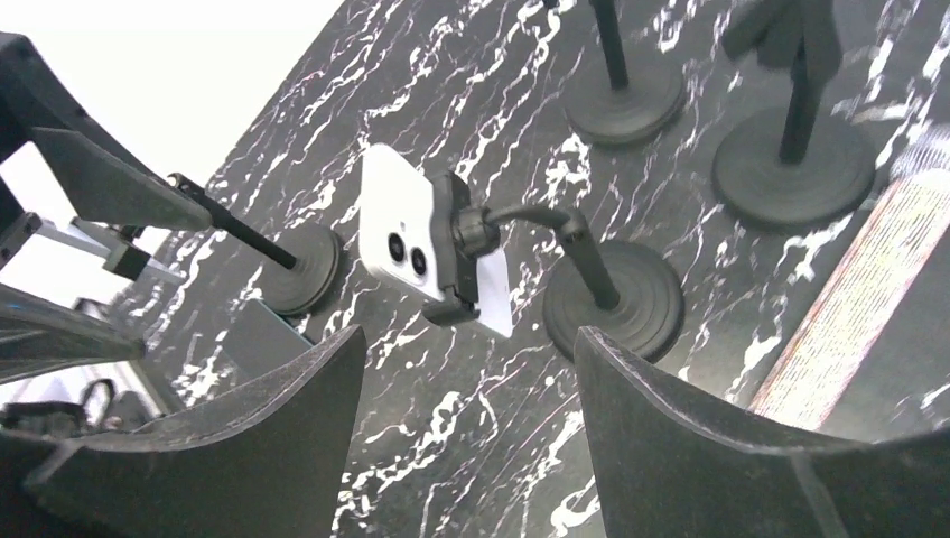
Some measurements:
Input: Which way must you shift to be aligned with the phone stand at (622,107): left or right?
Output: right
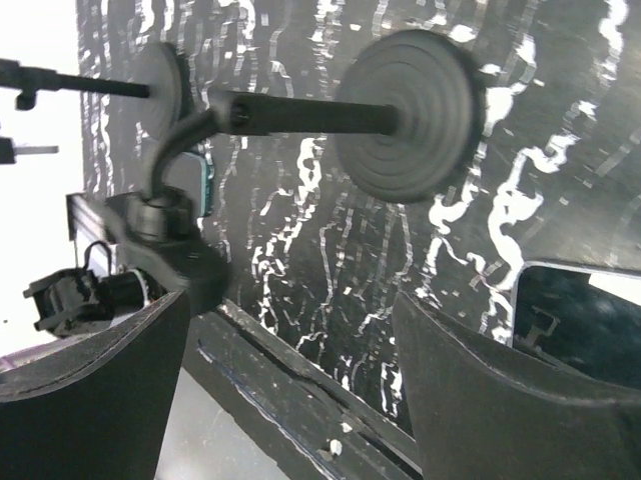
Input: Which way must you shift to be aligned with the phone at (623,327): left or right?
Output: right
